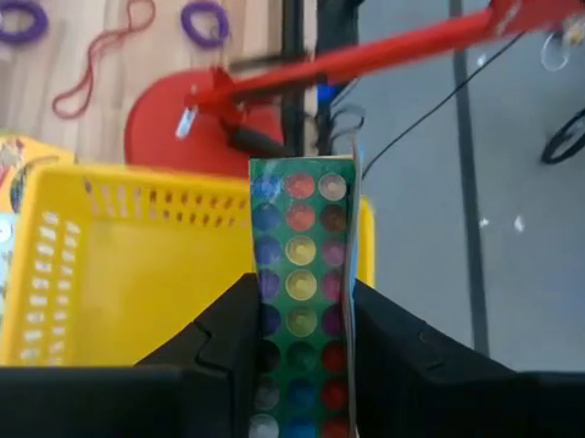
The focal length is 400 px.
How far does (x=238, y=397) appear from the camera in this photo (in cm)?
6.8

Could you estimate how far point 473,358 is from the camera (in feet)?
0.211

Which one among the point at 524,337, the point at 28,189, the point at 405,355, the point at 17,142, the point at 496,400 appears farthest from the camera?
the point at 524,337

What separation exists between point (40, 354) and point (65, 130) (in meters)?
0.241

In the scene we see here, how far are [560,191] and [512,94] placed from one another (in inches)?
18.16

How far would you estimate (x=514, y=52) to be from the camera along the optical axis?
6.006 feet

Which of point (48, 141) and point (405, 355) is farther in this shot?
point (48, 141)

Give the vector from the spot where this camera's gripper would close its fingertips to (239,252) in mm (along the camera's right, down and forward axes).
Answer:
(-34, 0, 117)

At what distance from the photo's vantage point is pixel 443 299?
1435mm

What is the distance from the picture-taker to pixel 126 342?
0.198 metres

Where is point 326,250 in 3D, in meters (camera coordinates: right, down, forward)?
(0.007, 0.007, 0.091)

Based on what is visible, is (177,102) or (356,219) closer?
(356,219)

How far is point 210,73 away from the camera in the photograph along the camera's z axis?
36.3 centimetres

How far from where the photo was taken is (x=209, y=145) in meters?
0.349

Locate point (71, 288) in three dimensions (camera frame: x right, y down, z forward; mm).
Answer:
(-109, 35, 187)

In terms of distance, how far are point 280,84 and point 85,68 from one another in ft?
0.658

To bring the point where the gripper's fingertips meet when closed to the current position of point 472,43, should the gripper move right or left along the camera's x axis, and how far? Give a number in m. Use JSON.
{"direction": "right", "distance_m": 0.105}

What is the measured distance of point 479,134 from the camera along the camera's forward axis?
165.1 centimetres

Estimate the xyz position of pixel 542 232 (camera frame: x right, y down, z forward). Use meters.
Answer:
(1.008, 0.057, 1.653)

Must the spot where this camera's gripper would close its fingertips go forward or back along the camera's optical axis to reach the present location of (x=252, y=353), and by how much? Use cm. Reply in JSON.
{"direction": "back", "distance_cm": 2.6}

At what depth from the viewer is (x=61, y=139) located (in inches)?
13.12

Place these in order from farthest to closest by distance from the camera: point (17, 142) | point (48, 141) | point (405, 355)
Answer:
point (48, 141) → point (17, 142) → point (405, 355)

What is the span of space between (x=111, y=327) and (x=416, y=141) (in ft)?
4.901

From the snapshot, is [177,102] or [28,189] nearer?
[28,189]

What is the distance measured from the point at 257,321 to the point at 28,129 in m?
0.340

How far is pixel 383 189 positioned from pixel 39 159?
4.140 ft

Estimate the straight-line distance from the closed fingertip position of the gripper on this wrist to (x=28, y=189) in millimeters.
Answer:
117
